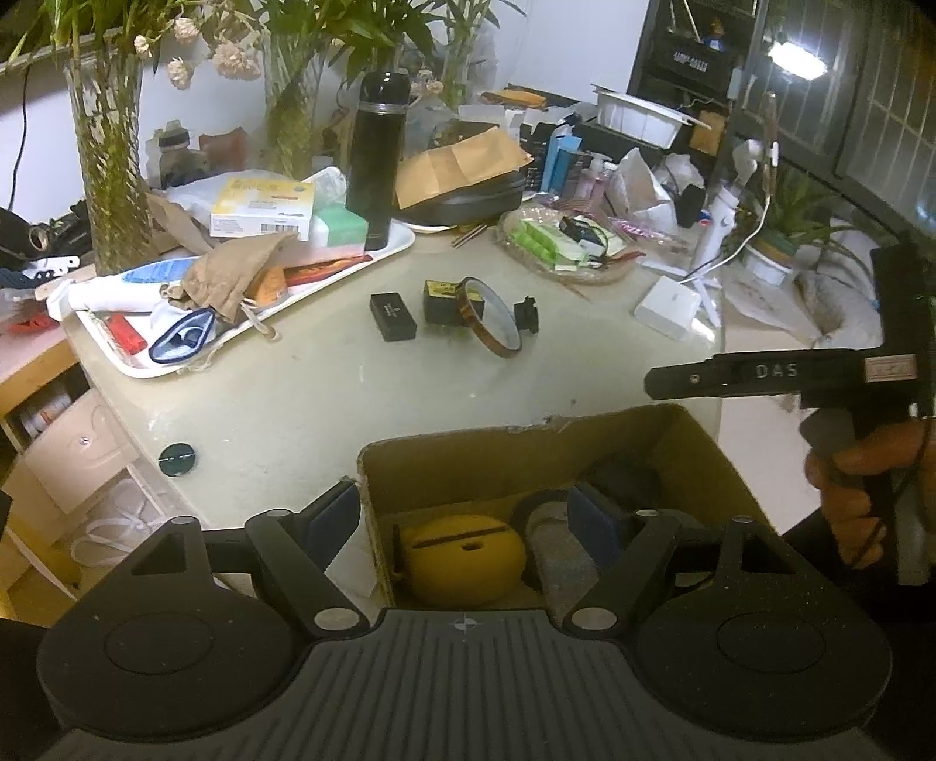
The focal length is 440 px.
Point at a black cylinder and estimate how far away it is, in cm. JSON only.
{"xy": [626, 472], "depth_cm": 29.3}
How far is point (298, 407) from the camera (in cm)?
33.6
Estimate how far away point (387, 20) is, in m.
0.497
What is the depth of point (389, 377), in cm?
38.0
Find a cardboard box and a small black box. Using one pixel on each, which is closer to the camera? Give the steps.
Cardboard box: pixel (468, 454), depth: about 25.3 cm
Small black box: pixel (392, 308), depth: about 43.5 cm
Comparison: 25.3 < 43.5
Closer: cardboard box
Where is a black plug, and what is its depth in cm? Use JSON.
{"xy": [527, 314], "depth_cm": 45.3}
